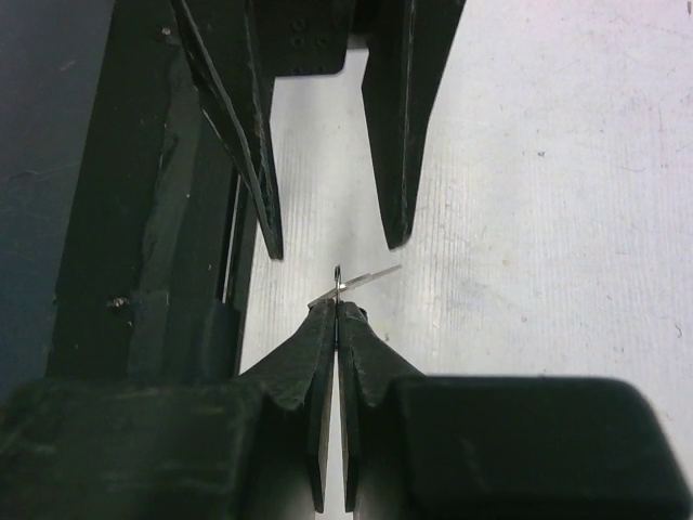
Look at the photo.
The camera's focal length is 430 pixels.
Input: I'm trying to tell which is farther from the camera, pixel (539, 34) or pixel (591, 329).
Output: Pixel (539, 34).
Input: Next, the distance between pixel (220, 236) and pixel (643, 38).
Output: 38.5 cm.
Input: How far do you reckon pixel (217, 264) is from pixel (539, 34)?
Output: 33.1 cm.
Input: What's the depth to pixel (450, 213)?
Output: 33.1 cm.
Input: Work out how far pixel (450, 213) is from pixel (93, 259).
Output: 28.7 cm.
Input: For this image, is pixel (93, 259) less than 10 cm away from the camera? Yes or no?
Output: No.
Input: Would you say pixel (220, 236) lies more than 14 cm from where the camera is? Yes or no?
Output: Yes.
